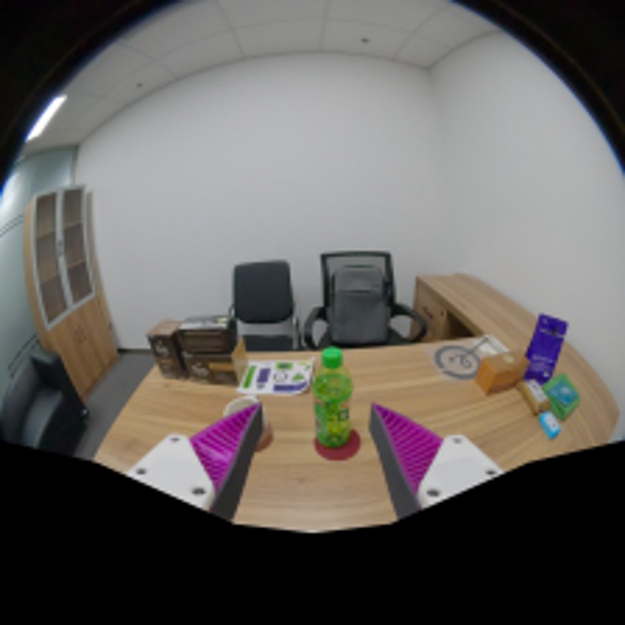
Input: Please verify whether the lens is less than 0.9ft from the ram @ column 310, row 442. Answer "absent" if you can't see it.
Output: absent
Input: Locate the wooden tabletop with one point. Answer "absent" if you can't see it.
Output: column 168, row 414
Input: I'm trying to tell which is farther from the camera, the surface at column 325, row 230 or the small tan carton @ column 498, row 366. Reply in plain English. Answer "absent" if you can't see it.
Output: When the surface at column 325, row 230 and the small tan carton @ column 498, row 366 are compared by camera distance, the farther is the surface at column 325, row 230.
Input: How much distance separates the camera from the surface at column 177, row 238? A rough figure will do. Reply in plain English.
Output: The surface at column 177, row 238 sits 5ft from the camera.
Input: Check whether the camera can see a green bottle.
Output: Yes
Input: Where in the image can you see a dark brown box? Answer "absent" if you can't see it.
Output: column 196, row 347
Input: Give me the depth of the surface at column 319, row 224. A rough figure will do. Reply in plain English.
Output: The camera is separated from the surface at column 319, row 224 by 5ft.
